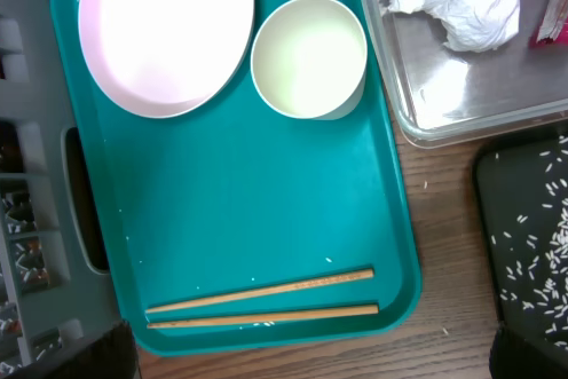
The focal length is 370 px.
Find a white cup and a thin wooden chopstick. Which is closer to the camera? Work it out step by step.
White cup: pixel (310, 47), depth ≈ 24.0 cm
Thin wooden chopstick: pixel (364, 274), depth ≈ 32.1 cm
Comparison: 24.0 < 32.1
Closer: white cup
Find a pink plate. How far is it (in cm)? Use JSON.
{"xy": [163, 46], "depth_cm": 35.5}
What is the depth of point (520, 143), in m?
0.28
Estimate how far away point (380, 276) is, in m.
0.32
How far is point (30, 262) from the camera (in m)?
0.32
